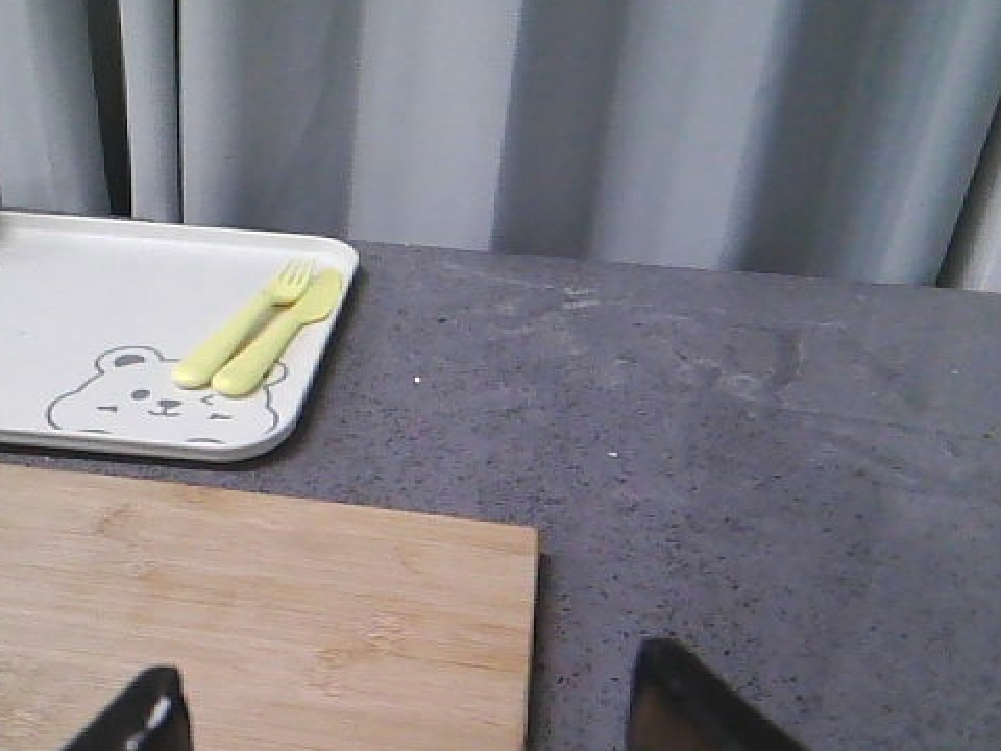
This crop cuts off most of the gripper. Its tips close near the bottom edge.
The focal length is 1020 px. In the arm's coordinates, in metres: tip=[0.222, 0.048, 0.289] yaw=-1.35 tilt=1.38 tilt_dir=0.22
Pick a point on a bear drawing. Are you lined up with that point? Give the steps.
Bear drawing: at (128, 399)
Going straight down, the gripper lands: below the image
Error right in the image ~ -0.143 m
Error up in the image ~ 0.377 m
Image right, in the arm's axes = (cos(yaw), sin(yaw)) = (cos(-1.35), sin(-1.35)) = (0.219, -0.976)
Image up, in the arm's axes = (-sin(yaw), cos(yaw)) = (0.976, 0.219)
Move = error right * image right + error up * image up = -0.143 * (0.219, -0.976) + 0.377 * (0.976, 0.219) = (0.337, 0.222) m
New position = tip + move = (0.222, 0.048) + (0.337, 0.222) = (0.559, 0.270) m
Length of the move = sqrt(0.337**2 + 0.222**2) = 0.404 m
Lined up (within 0.02 m)? 0.404 >= 0.02, so no
